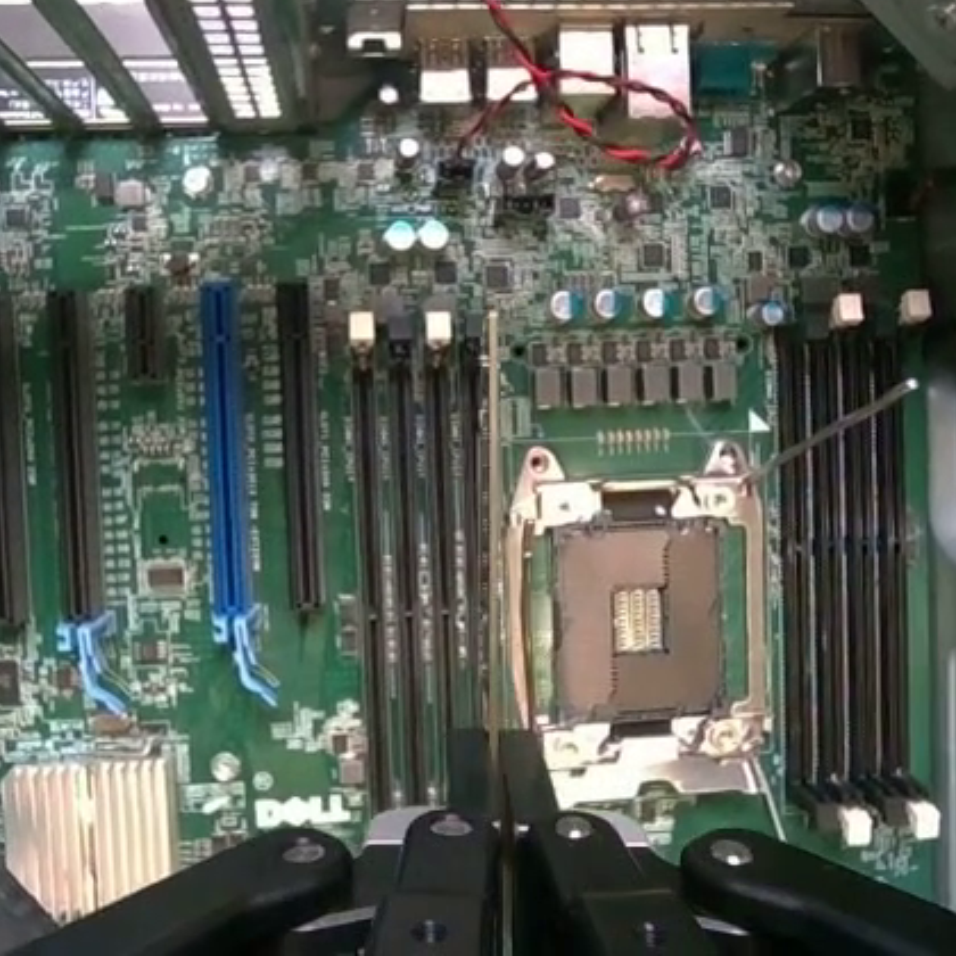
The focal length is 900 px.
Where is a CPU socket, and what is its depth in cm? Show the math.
Pixel: (633, 602)
Edge pixels: (631, 481), (644, 786)
Size in pixels = √((644 - 631)² + (786 - 481)²) = 305 px
Physical size ≈ 8.7 cm
Depth = focal length · physical size / size in pixels = 900 · 8.7 / 305 = 25.7 cm
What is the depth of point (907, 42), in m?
0.214
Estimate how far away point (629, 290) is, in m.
0.262
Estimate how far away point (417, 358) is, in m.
0.255
